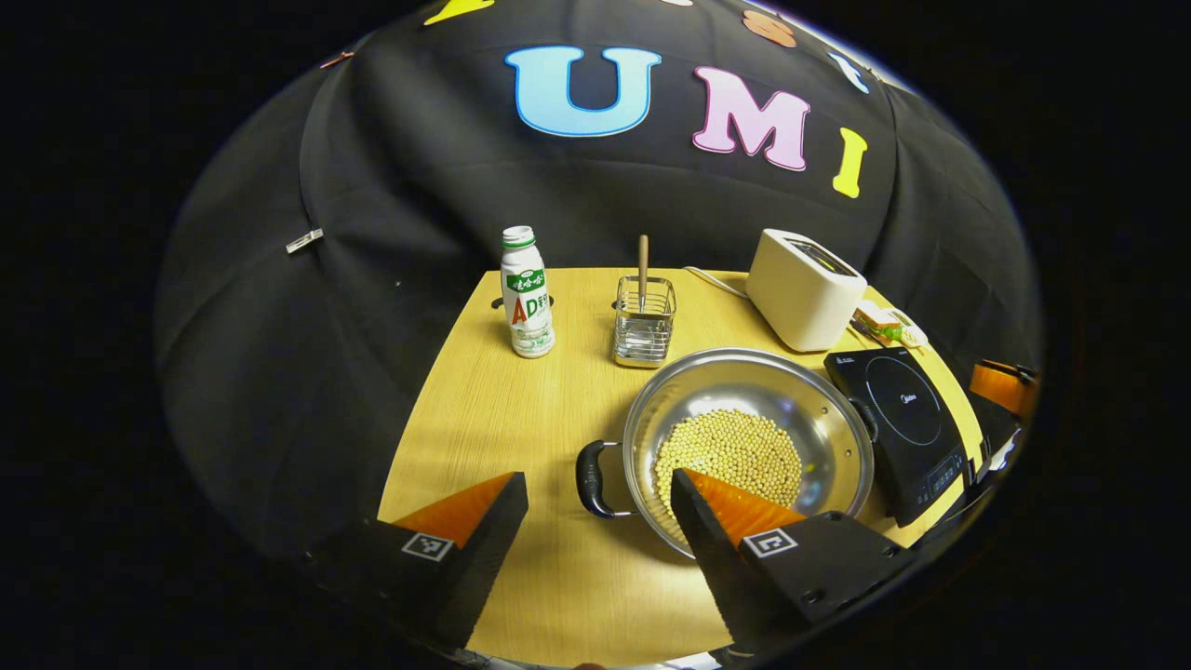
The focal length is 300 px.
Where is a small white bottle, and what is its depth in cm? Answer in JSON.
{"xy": [523, 268], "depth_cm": 33.1}
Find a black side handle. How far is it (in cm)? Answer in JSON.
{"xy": [589, 477], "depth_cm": 20.9}
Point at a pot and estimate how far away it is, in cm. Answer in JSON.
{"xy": [729, 378], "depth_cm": 33.2}
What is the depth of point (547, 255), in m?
0.690
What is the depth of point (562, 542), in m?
0.218
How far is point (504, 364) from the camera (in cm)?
40.2
